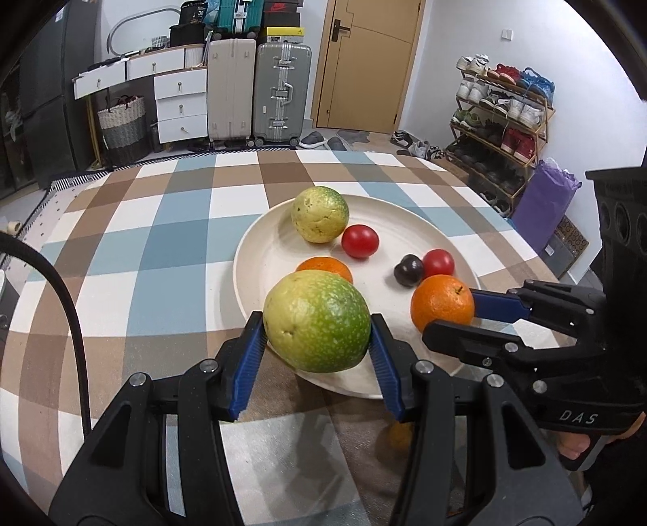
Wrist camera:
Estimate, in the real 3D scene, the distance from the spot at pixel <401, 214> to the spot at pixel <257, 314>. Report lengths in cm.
19.0 cm
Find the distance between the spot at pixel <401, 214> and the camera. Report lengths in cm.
24.6 cm
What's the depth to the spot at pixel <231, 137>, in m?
1.461 m
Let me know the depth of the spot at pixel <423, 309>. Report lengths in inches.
5.0 in
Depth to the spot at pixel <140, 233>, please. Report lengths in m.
0.209 m
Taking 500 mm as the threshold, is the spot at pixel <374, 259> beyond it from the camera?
no
